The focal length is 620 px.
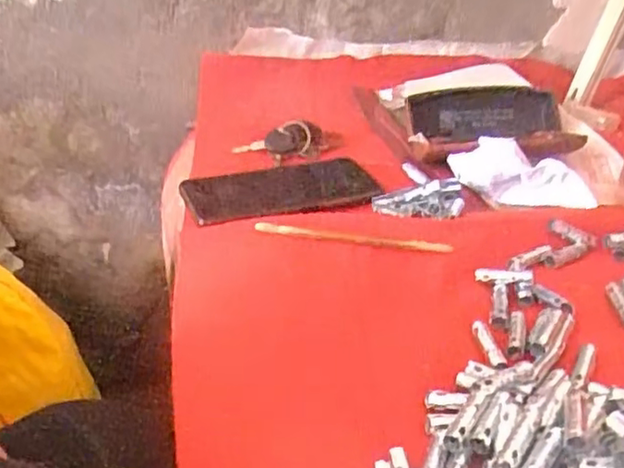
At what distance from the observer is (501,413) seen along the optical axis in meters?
0.324

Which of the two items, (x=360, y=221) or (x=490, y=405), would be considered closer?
(x=490, y=405)

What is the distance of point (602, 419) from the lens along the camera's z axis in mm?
322

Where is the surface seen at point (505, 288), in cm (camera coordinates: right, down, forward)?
(13.7, 3.9, 44.1)

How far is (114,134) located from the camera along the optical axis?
74.4 centimetres

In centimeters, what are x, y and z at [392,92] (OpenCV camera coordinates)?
(9.4, -16.5, 73.5)

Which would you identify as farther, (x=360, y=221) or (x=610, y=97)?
(x=610, y=97)

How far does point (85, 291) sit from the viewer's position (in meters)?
0.840

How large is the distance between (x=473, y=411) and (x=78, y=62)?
1.943ft

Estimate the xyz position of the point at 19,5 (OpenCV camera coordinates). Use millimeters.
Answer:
(-307, -240, 663)

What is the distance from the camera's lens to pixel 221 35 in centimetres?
72.8

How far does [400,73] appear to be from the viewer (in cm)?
77.6

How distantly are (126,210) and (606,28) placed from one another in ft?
2.038

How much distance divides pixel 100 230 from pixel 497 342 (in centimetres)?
57.0

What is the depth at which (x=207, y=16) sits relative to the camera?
28.02 inches

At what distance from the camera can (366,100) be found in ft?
2.409

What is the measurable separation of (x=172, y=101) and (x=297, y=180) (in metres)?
0.241

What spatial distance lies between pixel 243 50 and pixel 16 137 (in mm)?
284

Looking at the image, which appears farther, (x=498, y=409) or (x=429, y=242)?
(x=429, y=242)

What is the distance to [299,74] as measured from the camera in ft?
2.430

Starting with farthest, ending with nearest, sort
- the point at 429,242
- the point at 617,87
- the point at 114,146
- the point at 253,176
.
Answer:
the point at 617,87 > the point at 114,146 > the point at 253,176 > the point at 429,242

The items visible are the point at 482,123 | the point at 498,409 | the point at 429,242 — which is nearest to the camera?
the point at 498,409

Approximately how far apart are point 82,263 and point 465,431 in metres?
0.636
